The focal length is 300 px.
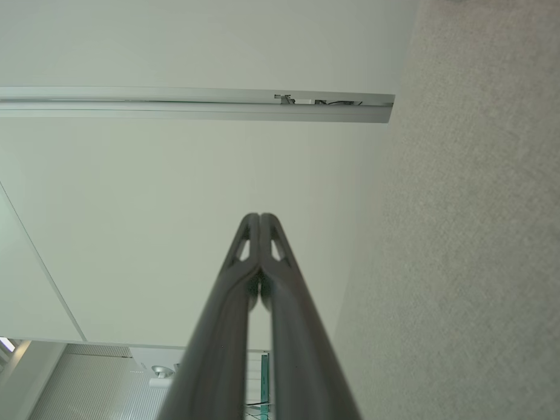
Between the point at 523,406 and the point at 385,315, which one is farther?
the point at 385,315

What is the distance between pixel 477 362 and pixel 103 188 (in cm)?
87.9

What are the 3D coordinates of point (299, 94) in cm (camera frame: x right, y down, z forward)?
(4.2, -25.9, 65.7)

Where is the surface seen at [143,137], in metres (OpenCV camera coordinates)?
(-0.339, -0.182, 0.707)

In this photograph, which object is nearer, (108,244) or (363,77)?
(363,77)

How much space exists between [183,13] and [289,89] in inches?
10.19

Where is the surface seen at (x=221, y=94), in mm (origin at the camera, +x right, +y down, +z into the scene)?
(-133, -261, 652)

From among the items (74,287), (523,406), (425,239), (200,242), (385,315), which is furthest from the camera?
(74,287)

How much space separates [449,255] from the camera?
236mm

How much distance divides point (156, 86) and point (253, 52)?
23.1cm

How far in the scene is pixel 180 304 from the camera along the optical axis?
110.3cm

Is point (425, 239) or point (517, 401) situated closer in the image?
point (517, 401)

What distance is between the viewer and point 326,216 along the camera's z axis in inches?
33.77

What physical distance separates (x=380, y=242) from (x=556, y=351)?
0.790 ft

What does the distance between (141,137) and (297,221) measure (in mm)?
474

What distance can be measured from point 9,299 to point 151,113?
102.9 centimetres

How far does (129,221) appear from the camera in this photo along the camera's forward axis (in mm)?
866

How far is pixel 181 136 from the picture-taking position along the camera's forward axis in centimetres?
70.8

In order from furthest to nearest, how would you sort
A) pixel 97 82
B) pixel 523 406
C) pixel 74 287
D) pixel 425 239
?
pixel 74 287, pixel 97 82, pixel 425 239, pixel 523 406

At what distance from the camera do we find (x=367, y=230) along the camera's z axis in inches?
17.73

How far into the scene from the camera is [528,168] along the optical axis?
168 millimetres

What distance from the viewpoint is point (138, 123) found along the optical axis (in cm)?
68.6

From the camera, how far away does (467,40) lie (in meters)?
0.222
